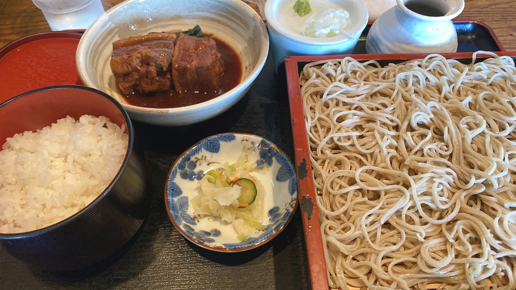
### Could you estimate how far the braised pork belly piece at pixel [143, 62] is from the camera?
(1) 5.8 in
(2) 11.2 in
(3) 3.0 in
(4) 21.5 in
2

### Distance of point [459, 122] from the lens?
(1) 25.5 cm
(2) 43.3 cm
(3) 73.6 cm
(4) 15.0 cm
1

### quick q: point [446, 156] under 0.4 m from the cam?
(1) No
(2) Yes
2

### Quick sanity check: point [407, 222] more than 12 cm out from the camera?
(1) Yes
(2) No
1

